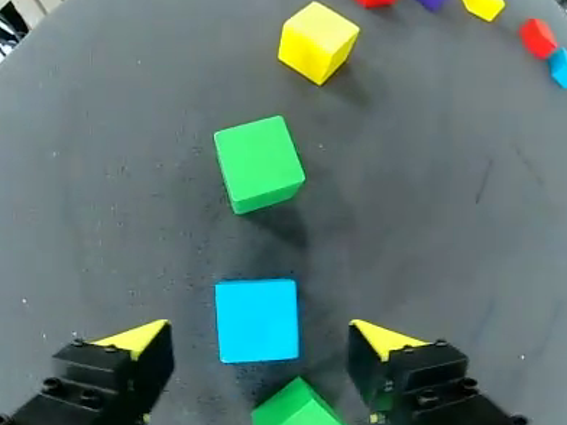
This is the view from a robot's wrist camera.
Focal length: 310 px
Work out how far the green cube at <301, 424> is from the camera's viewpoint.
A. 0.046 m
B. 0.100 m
B
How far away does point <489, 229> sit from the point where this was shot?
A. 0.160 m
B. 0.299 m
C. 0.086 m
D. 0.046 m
A
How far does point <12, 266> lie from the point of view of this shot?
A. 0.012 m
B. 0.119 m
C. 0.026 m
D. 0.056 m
B
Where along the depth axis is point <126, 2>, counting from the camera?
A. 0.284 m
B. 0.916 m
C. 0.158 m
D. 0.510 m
C
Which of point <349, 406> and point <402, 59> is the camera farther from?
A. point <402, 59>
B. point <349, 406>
A
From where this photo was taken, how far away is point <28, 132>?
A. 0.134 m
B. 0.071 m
A
